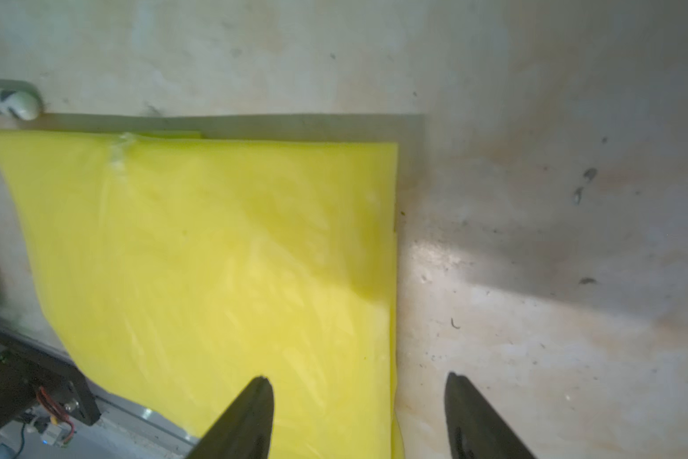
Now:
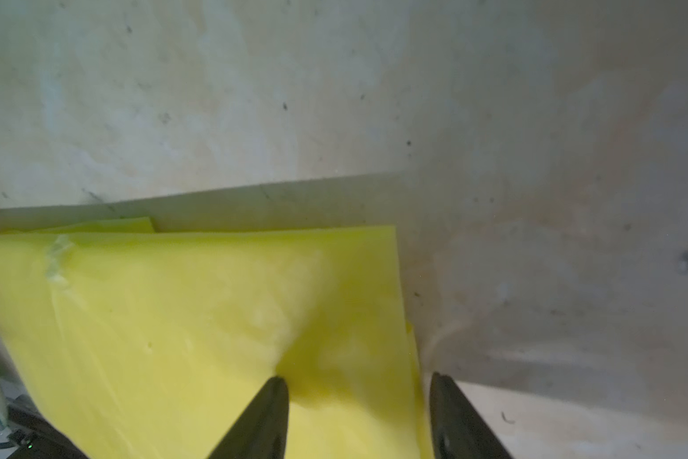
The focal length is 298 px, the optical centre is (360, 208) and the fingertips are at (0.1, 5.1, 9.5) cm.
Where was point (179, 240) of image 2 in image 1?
[232, 143]
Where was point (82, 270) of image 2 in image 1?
[141, 160]
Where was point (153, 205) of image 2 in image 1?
[205, 122]
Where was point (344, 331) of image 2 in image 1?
[346, 223]
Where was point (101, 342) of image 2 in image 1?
[136, 231]
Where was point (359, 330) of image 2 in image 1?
[358, 224]
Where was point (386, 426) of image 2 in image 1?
[367, 305]
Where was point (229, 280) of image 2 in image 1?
[269, 175]
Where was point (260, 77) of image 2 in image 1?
[318, 32]
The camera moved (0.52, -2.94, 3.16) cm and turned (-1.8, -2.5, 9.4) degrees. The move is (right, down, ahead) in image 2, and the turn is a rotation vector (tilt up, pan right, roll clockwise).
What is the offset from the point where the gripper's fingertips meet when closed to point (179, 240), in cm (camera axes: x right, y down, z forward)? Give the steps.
Same point in image 1: (232, 143)
Lens distortion: small, but non-square pixels can throw off triangulation
Depth by eye ~ 9.6 cm
Right of the camera = (x - centre x) * depth / focal length = (179 - 360) * 9.6 / 298 = -5.8 cm
Down from the camera = (y - centre y) * depth / focal length = (240 - 208) * 9.6 / 298 = 1.0 cm
From the fingertips = (right, down, depth) - fingertips = (-5.8, 1.0, 9.6) - (0.1, 5.1, 9.5) = (-5.9, -4.1, 0.1) cm
If I closed now, would that point be between the fingertips? no
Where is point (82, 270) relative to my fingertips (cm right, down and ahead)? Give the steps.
Same point in image 1: (141, 160)
Lens distortion: small, but non-square pixels can throw off triangulation
Depth by eye ~ 11.3 cm
Right of the camera ~ -10.6 cm
Down from the camera ~ 2.1 cm
From the fingertips = (right, down, depth) - fingertips = (-10.6, 2.1, 11.3) - (0.1, 5.1, 9.5) = (-10.7, -3.0, 1.8) cm
If I closed now, would that point be between the fingertips? no
